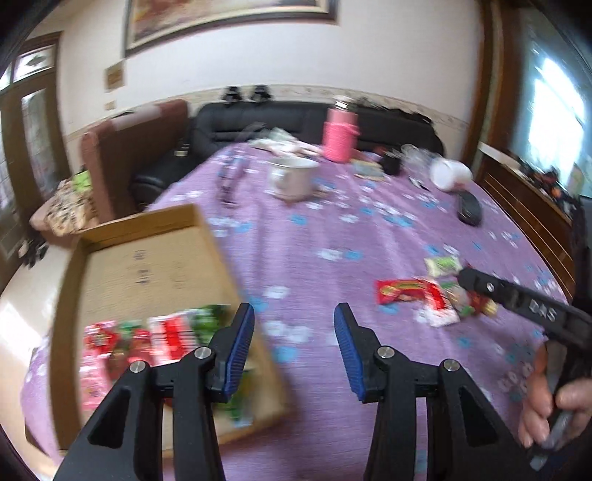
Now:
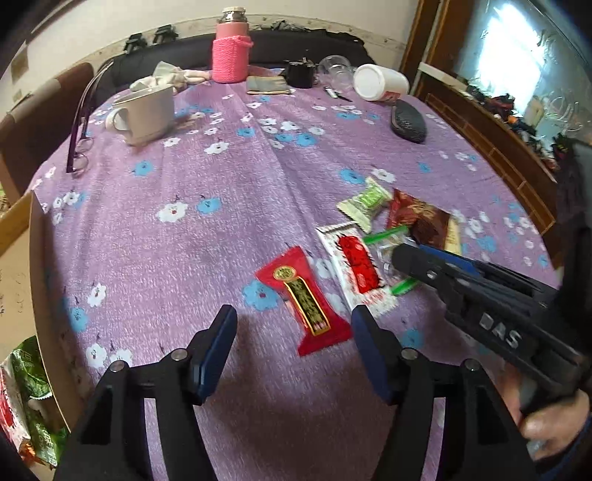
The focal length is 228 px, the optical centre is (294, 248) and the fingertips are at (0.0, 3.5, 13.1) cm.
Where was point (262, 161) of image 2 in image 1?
[381, 233]
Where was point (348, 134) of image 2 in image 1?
[430, 220]
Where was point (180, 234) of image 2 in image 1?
[338, 268]
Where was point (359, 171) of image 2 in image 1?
[437, 246]
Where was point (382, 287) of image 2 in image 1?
[450, 310]
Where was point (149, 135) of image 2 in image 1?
[299, 196]
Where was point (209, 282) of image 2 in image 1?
[360, 296]
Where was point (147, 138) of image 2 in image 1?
[296, 198]
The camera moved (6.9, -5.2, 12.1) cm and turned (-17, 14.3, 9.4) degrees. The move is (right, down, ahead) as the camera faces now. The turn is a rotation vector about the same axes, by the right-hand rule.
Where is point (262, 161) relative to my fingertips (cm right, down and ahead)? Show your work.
In image 1: (381, 233)
Lens distortion: too large to triangulate
Depth by eye ≈ 21.3 cm
Right of the camera ≈ -3.2 cm
Down from the camera ≈ -8.7 cm
Offset = (right, down, depth) - fingertips = (-3.2, -8.7, 21.3) - (0.0, 3.5, 13.1) = (-3.2, -12.2, 8.2) cm
Between the fingers? no
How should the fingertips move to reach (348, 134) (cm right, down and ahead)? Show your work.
In image 1: (430, 220)
Lens distortion: too large to triangulate
Depth by eye ≈ 27.5 cm
Right of the camera ≈ 7.3 cm
Down from the camera ≈ -15.5 cm
Offset = (right, down, depth) - fingertips = (7.3, -15.5, 27.5) - (0.0, 3.5, 13.1) = (7.3, -19.0, 14.4) cm
Between the fingers? no
